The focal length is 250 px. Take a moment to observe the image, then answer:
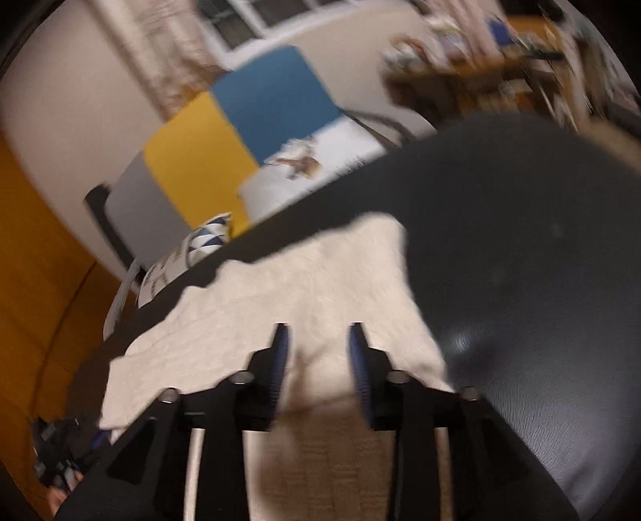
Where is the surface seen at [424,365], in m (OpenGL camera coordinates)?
(0.063, -0.056, -0.125)

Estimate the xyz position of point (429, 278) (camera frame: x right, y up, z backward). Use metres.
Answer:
(0.090, -0.008, -0.183)

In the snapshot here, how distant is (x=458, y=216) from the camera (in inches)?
8.10

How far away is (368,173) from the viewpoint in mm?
337

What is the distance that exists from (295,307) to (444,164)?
256 millimetres

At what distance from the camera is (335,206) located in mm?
322

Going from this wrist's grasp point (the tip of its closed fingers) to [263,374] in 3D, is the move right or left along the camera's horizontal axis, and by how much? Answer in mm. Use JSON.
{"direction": "left", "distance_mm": 20}

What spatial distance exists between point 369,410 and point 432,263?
153 millimetres

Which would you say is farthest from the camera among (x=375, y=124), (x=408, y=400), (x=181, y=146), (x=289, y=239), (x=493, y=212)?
(x=181, y=146)

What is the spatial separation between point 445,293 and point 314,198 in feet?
0.833

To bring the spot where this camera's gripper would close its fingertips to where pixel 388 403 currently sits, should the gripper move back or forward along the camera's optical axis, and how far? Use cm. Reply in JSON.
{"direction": "back", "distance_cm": 6.0}

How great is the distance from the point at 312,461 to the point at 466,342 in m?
0.125

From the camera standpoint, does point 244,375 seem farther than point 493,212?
No

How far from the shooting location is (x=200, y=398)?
71mm

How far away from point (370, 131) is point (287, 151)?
10.83 inches

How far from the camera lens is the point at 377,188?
0.987ft

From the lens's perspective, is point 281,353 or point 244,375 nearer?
point 244,375

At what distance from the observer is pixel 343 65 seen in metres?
0.858

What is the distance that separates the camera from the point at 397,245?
0.199 metres

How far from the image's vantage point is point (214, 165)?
823mm

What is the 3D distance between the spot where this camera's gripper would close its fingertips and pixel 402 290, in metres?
0.076

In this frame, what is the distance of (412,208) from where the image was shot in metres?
0.245

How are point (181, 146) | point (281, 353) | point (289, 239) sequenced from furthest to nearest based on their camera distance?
point (181, 146), point (289, 239), point (281, 353)

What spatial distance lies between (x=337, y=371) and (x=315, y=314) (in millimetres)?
54

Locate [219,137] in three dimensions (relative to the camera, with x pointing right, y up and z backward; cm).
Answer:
(-36.2, 48.8, -77.4)

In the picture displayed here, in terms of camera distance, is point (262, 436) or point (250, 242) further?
point (250, 242)

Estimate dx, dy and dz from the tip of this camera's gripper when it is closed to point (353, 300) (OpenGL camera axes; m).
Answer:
(0.026, 0.013, -0.050)
